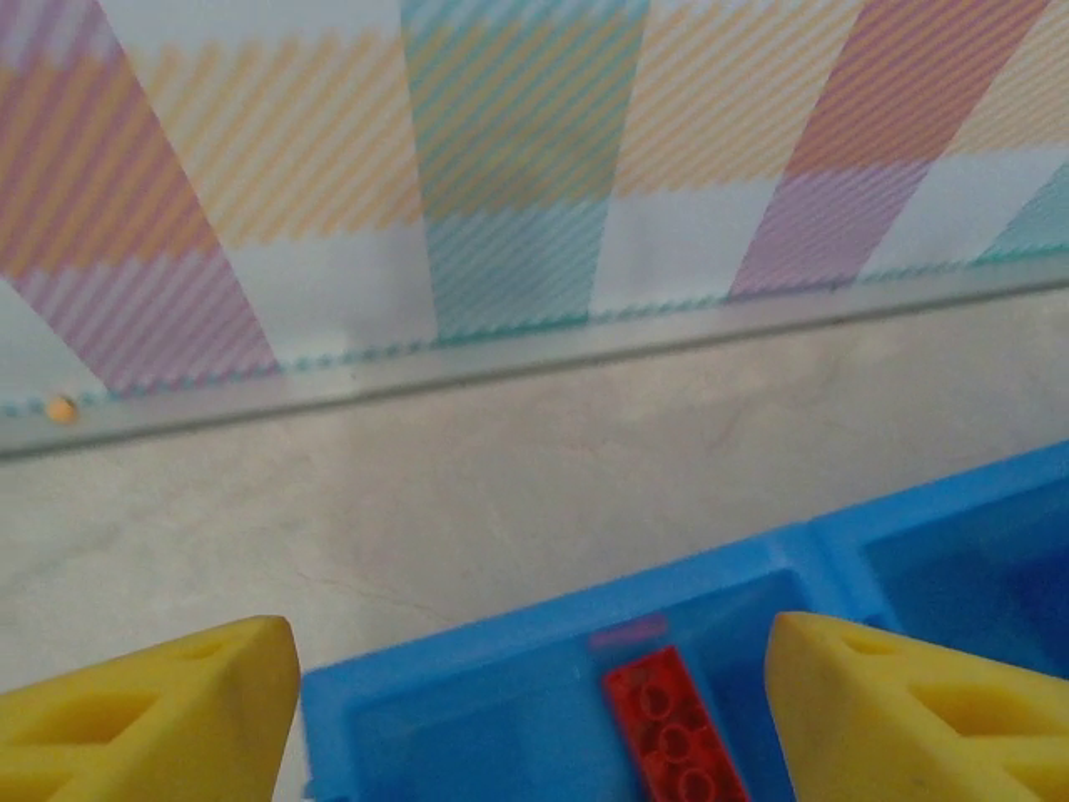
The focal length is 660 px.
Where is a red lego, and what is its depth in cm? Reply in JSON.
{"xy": [662, 717], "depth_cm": 25.1}
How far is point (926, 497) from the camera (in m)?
0.207
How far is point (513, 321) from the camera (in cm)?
37.2
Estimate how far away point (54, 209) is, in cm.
24.6
